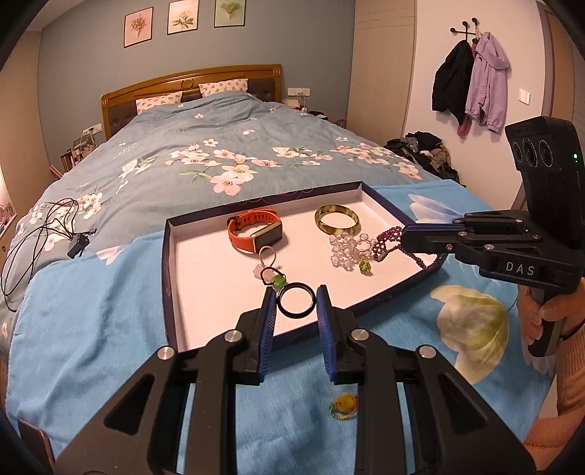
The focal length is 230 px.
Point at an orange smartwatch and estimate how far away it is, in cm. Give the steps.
Pixel: (271, 233)
Edges: (230, 240), (281, 221)
Span in the image = sqrt((281 - 230)**2 + (240 - 221)**2) = 54 px
Physical span ~ 6.3 cm
Depth = focal length * physical span / span in the image = 230 * 6.3 / 54 = 26.8 cm
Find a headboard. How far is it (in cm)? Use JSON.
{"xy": [124, 111], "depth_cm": 137.3}
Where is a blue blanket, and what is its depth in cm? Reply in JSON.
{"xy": [476, 319], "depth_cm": 18.2}
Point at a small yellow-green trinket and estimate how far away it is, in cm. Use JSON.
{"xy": [364, 264], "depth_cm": 24.0}
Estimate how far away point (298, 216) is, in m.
0.315
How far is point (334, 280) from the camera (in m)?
0.231
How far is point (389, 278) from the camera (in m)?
0.235
